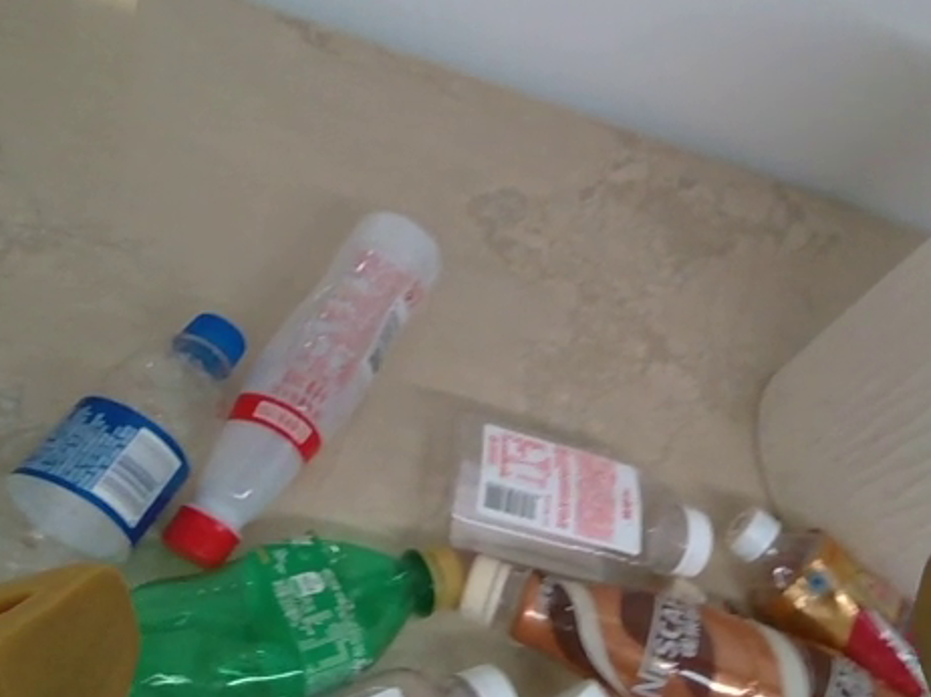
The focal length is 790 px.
To grab the green bottle at (250, 637), should the gripper head right or left in the camera's view?
Left.
Treated as a south-up map, would the red cap at (198, 536) lie to the south of the pink-and-white labelled bottle at (313, 371)?
No.
If someone viewed this photo upside down, would the pink-and-white labelled bottle at (313, 371) look lower than the red cap at (198, 536) to them?
Yes.
To blur out the green bottle at (250, 637) for privacy, which half of the image should I blur, left or right?
Left.
